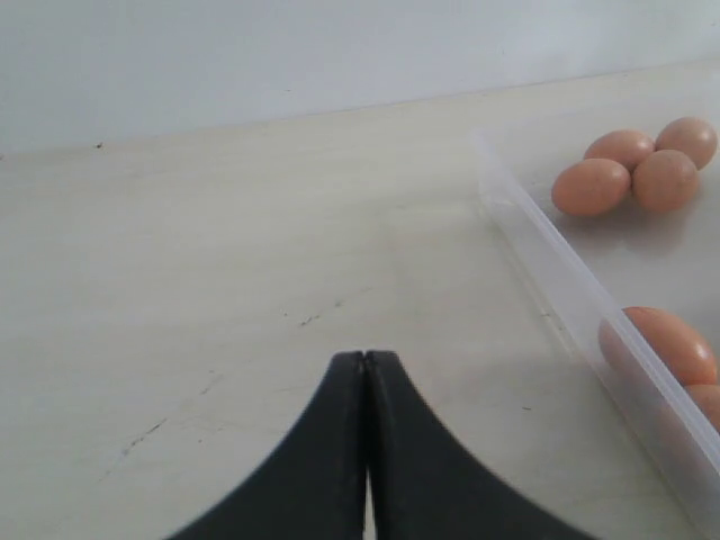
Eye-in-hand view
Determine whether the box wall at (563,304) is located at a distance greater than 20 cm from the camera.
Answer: yes
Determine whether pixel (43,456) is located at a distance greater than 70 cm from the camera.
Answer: no
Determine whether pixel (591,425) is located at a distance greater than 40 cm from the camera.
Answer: no
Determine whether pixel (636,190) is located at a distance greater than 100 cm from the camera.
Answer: no
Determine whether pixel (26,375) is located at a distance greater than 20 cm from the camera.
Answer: yes
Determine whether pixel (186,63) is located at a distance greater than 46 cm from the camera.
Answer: yes
